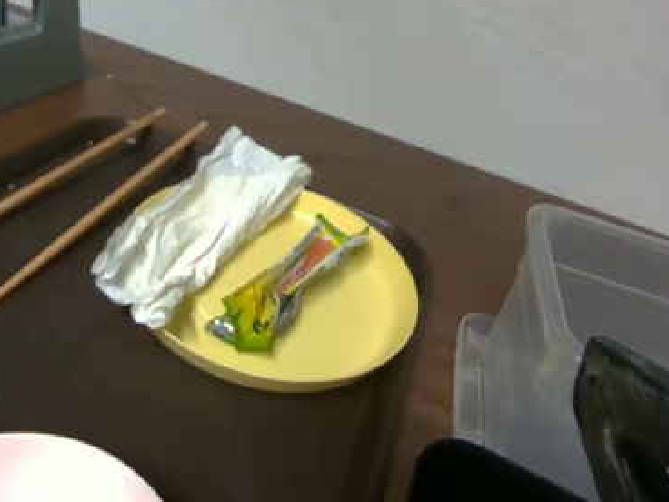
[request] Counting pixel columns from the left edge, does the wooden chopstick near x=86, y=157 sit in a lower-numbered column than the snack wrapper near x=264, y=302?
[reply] Yes.
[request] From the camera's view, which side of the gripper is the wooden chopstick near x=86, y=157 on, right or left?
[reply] Left.
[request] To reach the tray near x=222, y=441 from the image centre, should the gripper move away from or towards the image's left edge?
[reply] Towards.
